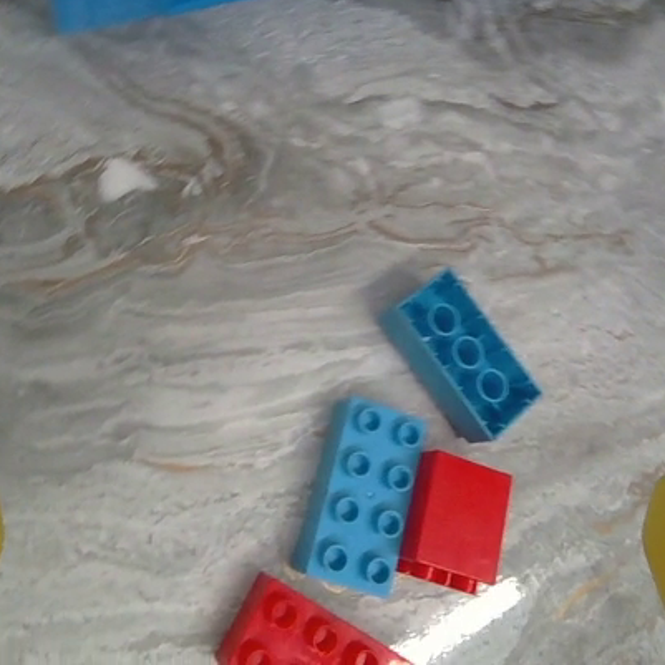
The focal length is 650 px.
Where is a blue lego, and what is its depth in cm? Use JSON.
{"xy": [349, 541], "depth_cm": 22.4}
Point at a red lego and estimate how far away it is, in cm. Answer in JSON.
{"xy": [460, 503], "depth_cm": 22.7}
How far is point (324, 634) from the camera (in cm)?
21.3
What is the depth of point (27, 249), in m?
0.241
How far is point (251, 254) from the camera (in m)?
0.266
